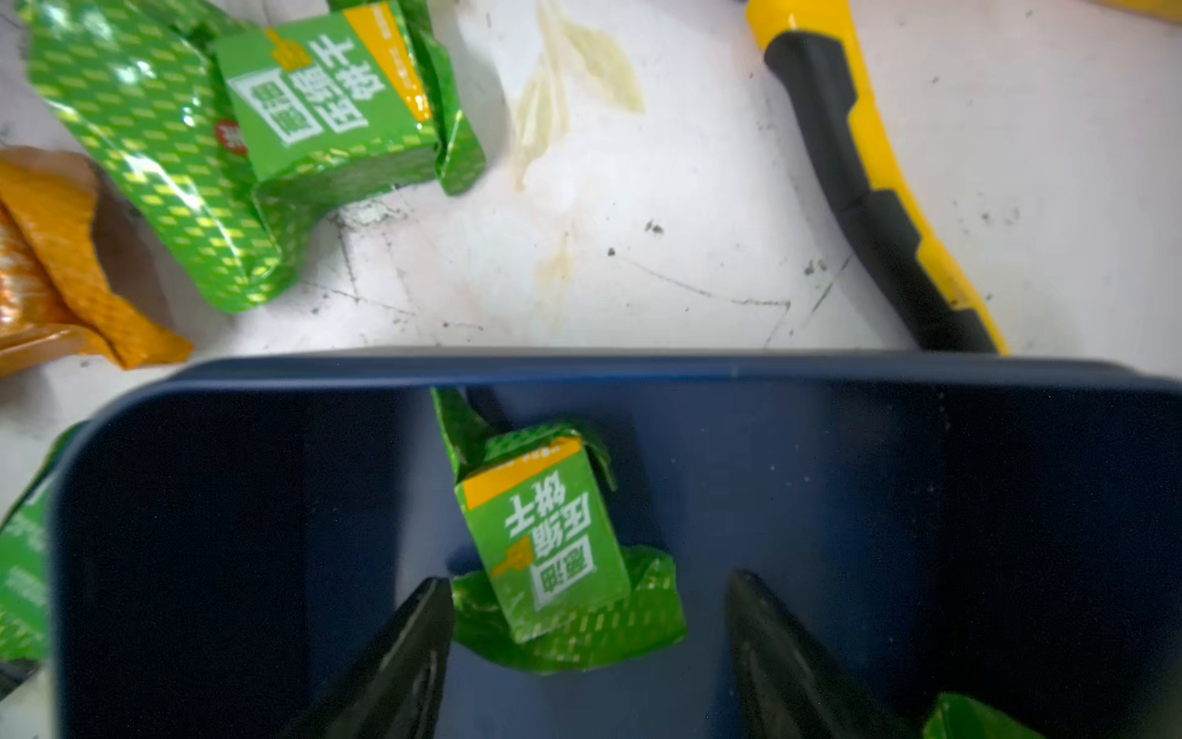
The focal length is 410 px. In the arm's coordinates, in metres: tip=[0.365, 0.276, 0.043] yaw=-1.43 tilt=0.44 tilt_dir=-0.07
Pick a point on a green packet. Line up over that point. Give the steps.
Green packet: at (568, 601)
Going straight down, the gripper lands at: (584, 584)
Gap right in the image ≈ -0.005 m
Gap up in the image ≈ -0.004 m
Image right, in the arm's axes = (cos(yaw), sin(yaw)) = (cos(-1.43), sin(-1.43)) = (0.140, -0.990)
Image up, in the arm's axes = (-sin(yaw), cos(yaw)) = (0.990, 0.140)
Move = gap right * image right + gap up * image up = -0.005 * (0.140, -0.990) + (-0.004) * (0.990, 0.140) = (-0.005, 0.004) m
New position = tip + move = (0.365, 0.276) + (-0.005, 0.004) = (0.360, 0.280) m
Length of the move = sqrt((-0.005)^2 + 0.004^2) = 0.006 m
Lined up before moving (within 0.02 m)? 0.006 < 0.02, so yes
